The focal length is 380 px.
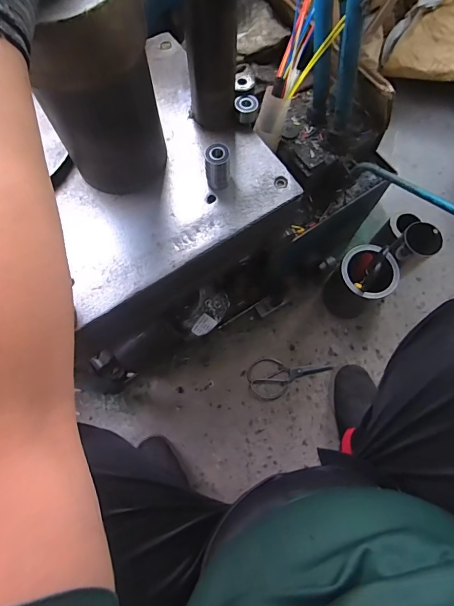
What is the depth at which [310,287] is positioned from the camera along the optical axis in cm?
94.9

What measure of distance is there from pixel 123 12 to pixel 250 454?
0.820 m

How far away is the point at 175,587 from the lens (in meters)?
0.420

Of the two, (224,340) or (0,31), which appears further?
(224,340)

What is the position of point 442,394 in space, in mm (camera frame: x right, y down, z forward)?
(248, 105, 442)

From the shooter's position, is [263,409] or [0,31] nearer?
[0,31]

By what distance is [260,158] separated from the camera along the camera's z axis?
21.83 inches

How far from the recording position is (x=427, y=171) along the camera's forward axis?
1.106m

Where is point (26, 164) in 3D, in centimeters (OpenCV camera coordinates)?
(-12.6, -8.7, 23.3)

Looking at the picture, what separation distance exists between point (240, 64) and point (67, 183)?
39.6 centimetres

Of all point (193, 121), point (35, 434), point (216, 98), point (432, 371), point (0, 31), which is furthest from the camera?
point (193, 121)

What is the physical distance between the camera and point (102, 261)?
1.652 ft

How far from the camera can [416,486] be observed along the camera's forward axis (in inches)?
17.95

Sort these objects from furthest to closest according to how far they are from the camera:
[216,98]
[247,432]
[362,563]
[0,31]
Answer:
[247,432] > [216,98] > [362,563] > [0,31]

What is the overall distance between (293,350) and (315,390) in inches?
4.14

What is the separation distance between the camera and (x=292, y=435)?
2.882 feet

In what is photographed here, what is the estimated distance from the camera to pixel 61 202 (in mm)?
530

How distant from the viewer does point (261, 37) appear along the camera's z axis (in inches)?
26.61

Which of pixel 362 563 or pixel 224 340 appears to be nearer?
pixel 362 563

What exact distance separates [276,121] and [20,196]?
1.651 feet

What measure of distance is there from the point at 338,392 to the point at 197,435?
13.16 inches

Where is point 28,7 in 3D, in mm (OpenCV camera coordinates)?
(-139, -207, 256)

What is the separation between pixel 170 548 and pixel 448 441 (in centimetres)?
34.6
